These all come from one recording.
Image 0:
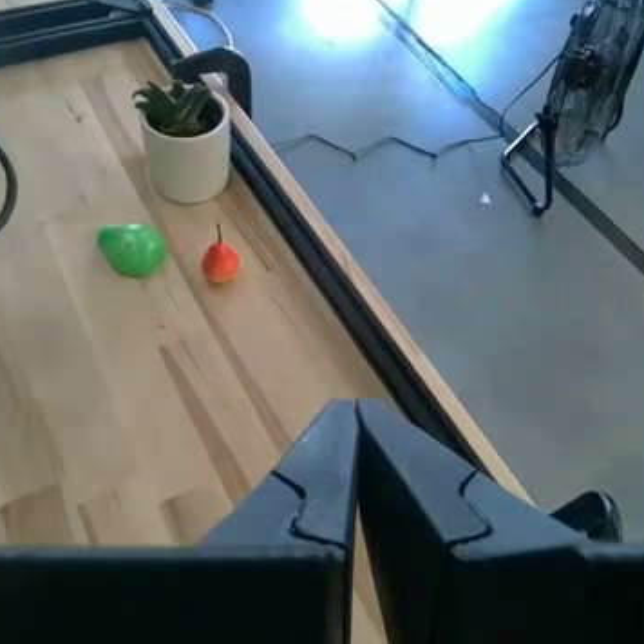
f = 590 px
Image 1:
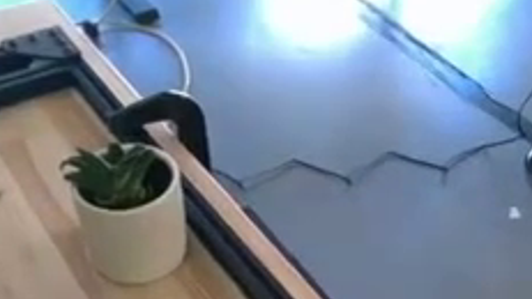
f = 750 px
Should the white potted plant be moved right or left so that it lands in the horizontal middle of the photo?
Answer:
right
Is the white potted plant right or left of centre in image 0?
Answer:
left
